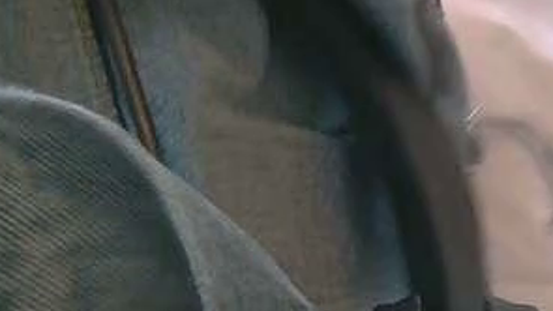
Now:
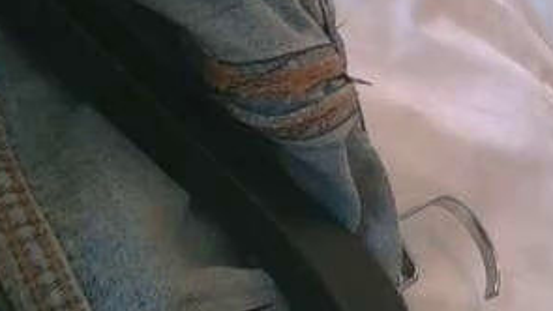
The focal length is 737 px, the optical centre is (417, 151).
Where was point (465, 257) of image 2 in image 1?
[538, 175]
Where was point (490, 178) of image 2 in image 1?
out of view
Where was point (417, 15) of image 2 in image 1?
out of view
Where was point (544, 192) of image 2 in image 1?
out of view
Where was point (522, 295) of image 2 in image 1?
out of view
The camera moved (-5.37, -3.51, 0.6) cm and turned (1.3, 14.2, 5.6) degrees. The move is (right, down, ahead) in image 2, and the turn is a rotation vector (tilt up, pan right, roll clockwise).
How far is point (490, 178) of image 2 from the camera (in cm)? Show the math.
In image 1: out of view, so can't triangulate
Depth: about 42.6 cm
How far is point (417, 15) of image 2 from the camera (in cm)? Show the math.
In image 1: out of view, so can't triangulate
Depth: about 45.8 cm
